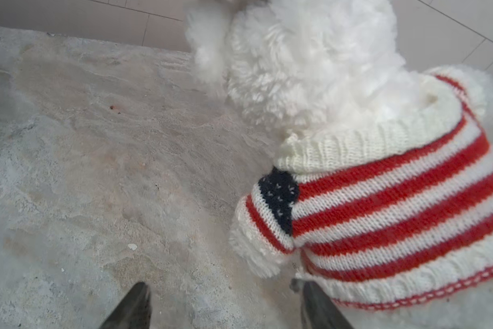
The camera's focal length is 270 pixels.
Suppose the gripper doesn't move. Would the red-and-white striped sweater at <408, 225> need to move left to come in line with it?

yep

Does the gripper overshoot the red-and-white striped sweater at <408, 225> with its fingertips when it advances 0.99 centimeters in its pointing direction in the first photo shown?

nope

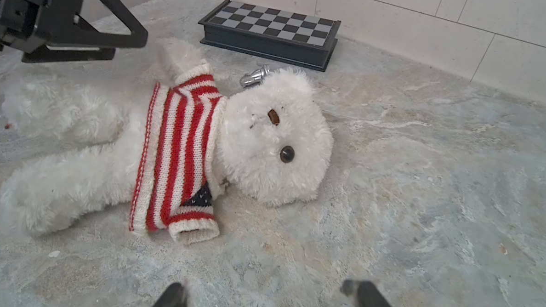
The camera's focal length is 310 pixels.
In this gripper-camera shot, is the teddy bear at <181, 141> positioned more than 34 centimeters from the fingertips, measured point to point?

nope

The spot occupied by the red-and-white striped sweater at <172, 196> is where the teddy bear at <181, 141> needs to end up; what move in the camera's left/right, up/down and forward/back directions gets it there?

0.5 centimeters to the left, 4.8 centimeters down, 1.2 centimeters back

